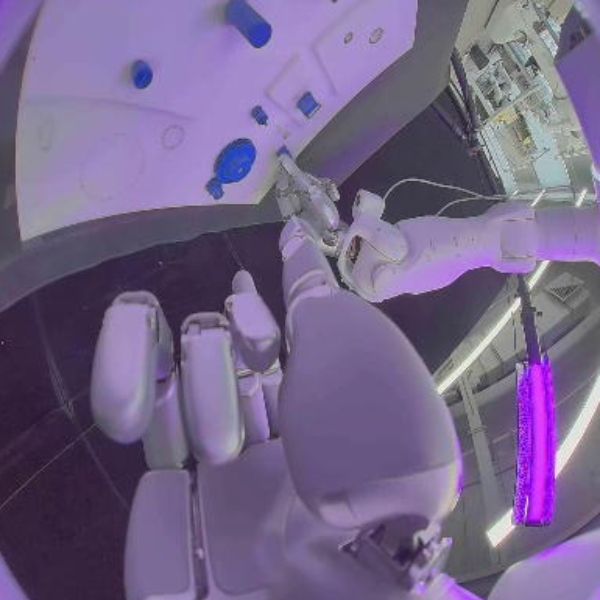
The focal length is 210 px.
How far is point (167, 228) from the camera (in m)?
0.264
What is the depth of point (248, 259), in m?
1.018
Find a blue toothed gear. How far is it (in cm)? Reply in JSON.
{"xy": [236, 159], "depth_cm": 23.2}
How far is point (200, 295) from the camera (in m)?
0.792
